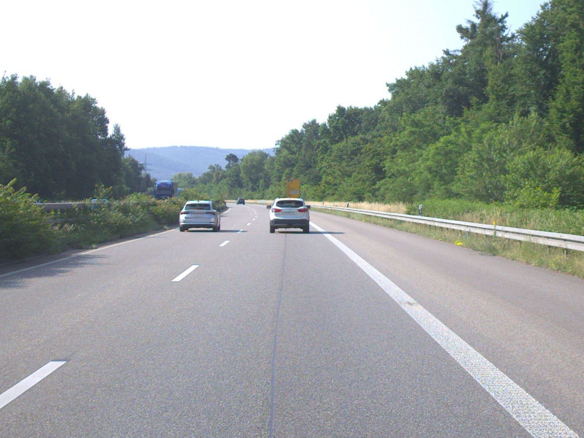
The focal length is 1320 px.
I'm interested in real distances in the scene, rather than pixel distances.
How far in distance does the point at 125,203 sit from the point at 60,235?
2097cm

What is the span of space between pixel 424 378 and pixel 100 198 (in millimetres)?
39481

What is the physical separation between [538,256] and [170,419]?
23.0 metres

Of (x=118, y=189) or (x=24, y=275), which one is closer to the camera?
(x=24, y=275)

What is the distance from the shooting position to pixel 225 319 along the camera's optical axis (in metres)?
16.7

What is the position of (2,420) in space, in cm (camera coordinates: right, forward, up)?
(-200, 914, -138)

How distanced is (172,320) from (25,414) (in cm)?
715

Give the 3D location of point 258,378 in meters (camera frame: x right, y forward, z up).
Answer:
(-0.29, 11.21, -1.35)

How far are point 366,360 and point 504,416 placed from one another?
328 centimetres

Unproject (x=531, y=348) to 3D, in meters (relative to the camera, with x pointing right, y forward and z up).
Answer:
(2.47, 13.56, -1.32)

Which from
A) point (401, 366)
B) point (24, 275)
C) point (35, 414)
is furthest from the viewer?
point (24, 275)

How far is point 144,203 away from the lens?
205 feet

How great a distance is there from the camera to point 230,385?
35.5 ft

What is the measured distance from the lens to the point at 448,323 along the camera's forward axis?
16.2 m

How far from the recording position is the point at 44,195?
115ft

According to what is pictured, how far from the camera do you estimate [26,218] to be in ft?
101

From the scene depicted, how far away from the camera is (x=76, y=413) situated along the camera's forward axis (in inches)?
366

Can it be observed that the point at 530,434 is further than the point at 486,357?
No

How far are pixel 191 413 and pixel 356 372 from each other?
2.55 meters

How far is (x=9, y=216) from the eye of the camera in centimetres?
2984

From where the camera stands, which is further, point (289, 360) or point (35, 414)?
point (289, 360)

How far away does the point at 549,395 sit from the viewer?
404 inches

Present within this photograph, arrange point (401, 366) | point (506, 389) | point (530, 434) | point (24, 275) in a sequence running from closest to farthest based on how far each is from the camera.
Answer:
point (530, 434)
point (506, 389)
point (401, 366)
point (24, 275)
